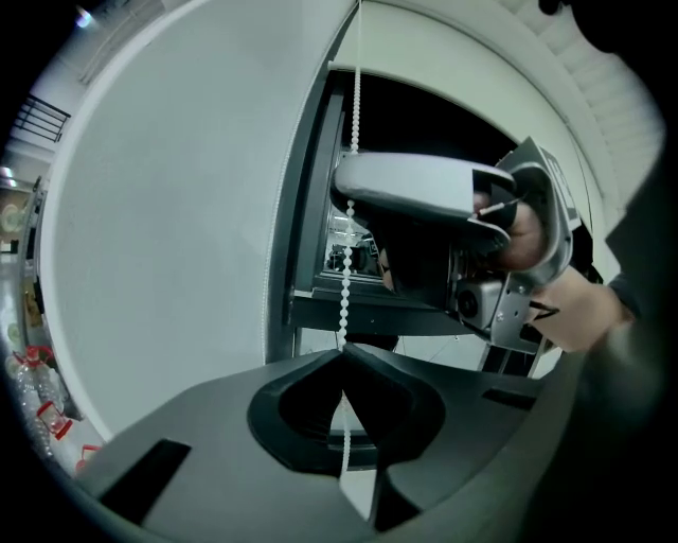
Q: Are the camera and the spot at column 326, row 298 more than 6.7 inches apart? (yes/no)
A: yes
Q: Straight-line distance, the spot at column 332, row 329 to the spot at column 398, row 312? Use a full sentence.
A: Going straight from the spot at column 332, row 329 to the spot at column 398, row 312 covers 5.6 inches.
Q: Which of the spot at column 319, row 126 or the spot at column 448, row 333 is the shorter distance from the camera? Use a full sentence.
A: Of the spot at column 319, row 126 and the spot at column 448, row 333, the lower depth value goes to the spot at column 319, row 126.
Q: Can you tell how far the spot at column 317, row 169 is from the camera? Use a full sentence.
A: Relative to the camera, the spot at column 317, row 169 sits at a depth of 10.9 inches.
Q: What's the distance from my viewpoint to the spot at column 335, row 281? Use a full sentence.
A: In camera coordinates, the spot at column 335, row 281 has a depth of 12.5 inches.
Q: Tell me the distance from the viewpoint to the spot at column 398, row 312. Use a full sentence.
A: From the viewpoint of this photo, the spot at column 398, row 312 is 12.5 inches away.
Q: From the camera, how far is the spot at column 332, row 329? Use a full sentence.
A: Judging by eye, the spot at column 332, row 329 is 12.4 inches from the camera.
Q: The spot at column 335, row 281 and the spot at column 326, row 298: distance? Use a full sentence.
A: The estimated distance from the spot at column 326, row 298 to the spot at column 335, row 281 is 1.5 inches.
